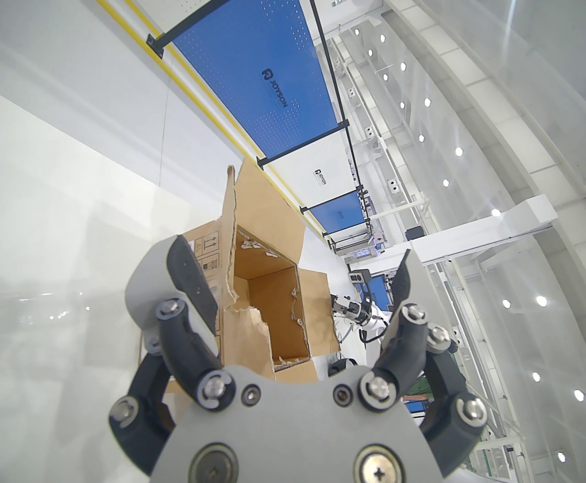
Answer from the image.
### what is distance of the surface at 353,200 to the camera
372.2 centimetres

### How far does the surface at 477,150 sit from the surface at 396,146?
257.7 centimetres

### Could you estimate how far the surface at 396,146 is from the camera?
810.3 centimetres

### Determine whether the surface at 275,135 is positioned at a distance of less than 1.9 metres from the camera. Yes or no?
no

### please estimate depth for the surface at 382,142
810.5 centimetres

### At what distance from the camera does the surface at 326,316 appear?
62.2 centimetres

